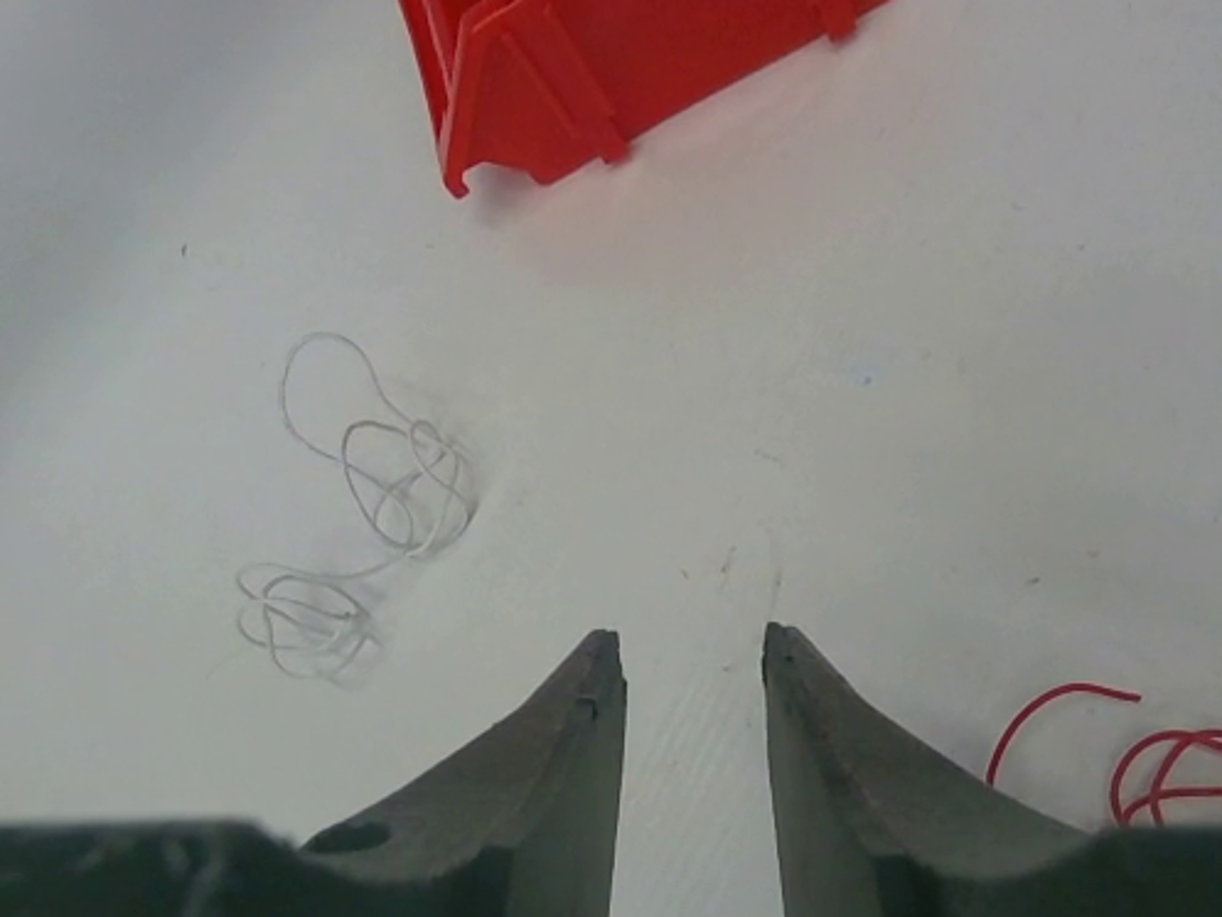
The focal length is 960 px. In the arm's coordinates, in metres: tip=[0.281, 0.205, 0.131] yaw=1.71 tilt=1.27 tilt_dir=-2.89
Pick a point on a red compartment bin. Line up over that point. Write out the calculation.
Red compartment bin: pixel (559, 43)
Spot straight below the gripper: (852, 755)
Error right in the picture ~ -0.066 m
Error up in the picture ~ 0.211 m
Picture right, in the arm's axes = (cos(yaw), sin(yaw)) = (cos(1.71), sin(1.71)) = (-0.139, 0.990)
Picture up, in the arm's axes = (-sin(yaw), cos(yaw)) = (-0.990, -0.139)
Move = error right * picture right + error up * picture up = -0.066 * (-0.139, 0.990) + 0.211 * (-0.990, -0.139) = (-0.200, -0.095) m
Target = tip + move = (0.281, 0.205) + (-0.200, -0.095) = (0.081, 0.110) m
Distance to move = sqrt((-0.200)**2 + (-0.095)**2) = 0.221 m
Lined up already (within 0.02 m)? 0.221 >= 0.02, so no
